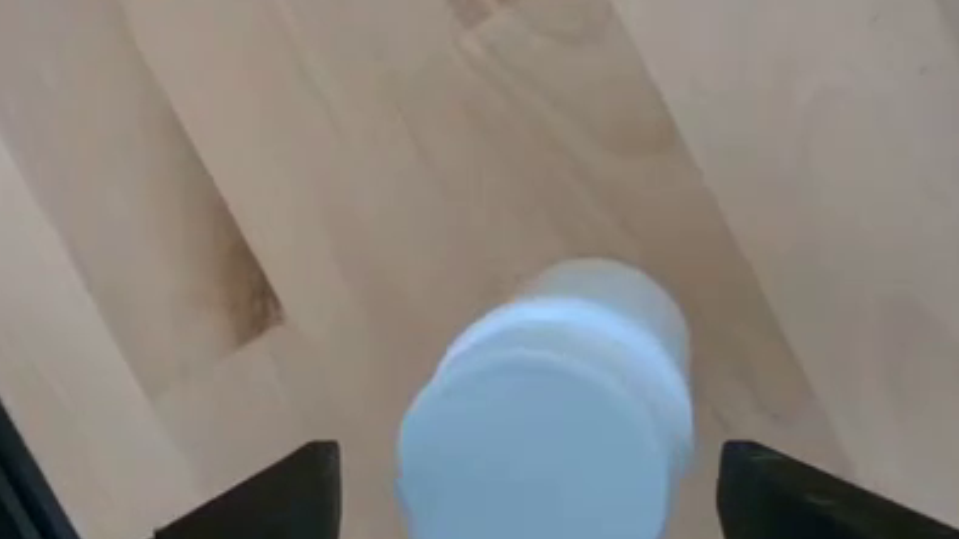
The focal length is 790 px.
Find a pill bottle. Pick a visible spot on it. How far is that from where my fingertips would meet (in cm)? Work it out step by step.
Where the fingertips would meet: at (526, 470), depth ≈ 10.9 cm
Pill bottle: at (549, 462), depth ≈ 9.4 cm
Forward = object depth - fingertip depth = 9.4 - 10.9 = -1.5 cm
Right of the fingertips ≈ 0.1 cm
Down from the fingertips ≈ -0.3 cm
Straight-line distance = √(forward² + right² + down²) = √((-1.5)² + 0.1² + (-0.3)²) = 1.5 cm
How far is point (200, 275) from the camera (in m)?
0.18
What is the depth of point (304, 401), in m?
0.18
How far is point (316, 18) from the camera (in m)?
0.16
